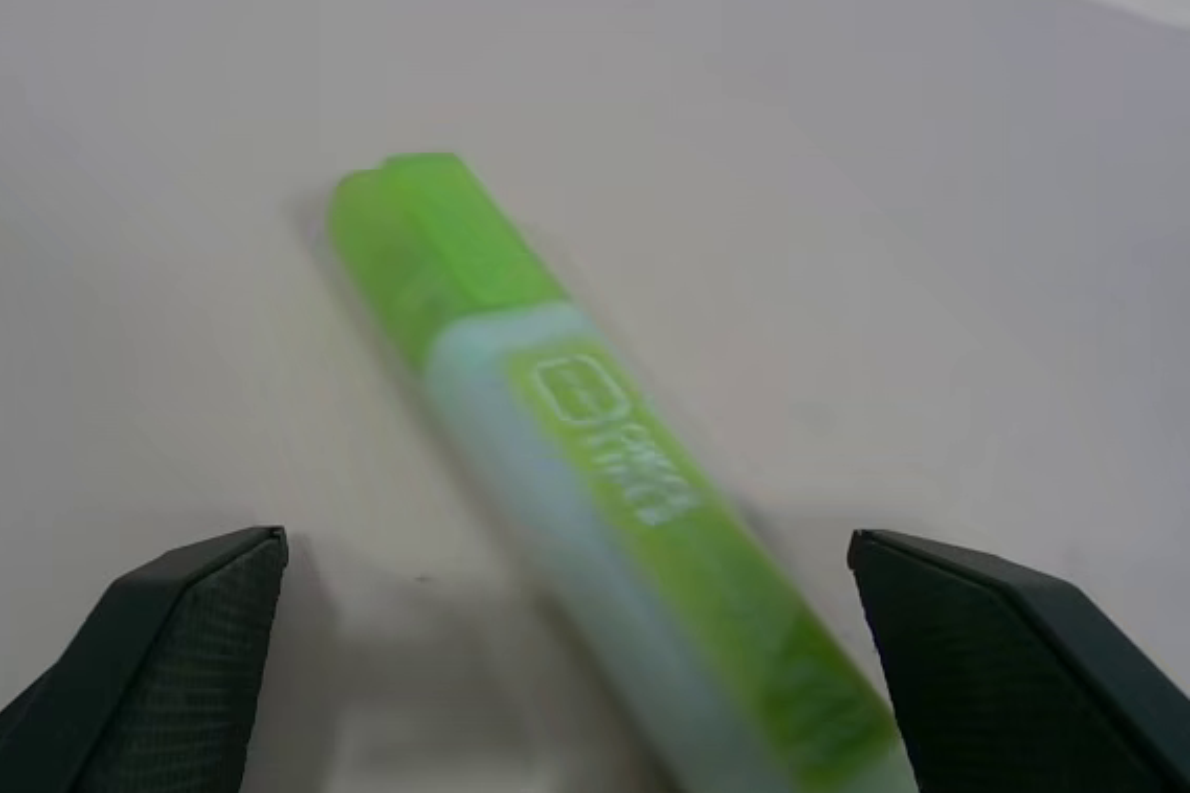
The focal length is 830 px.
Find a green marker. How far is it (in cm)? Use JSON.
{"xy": [774, 733], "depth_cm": 8.7}
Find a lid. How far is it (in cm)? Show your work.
Location: (429, 252)
Edges: (363, 294), (499, 211)
Span in the image = sqrt((499 - 363)^2 + (294 - 211)^2) = 159 px
Physical span ≈ 2.3 cm
Depth = focal length * physical span / span in the image = 830 * 2.3 / 159 = 12.0 cm
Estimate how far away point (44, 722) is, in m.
0.06
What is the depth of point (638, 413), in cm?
10.6
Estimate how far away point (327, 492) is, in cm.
11.0
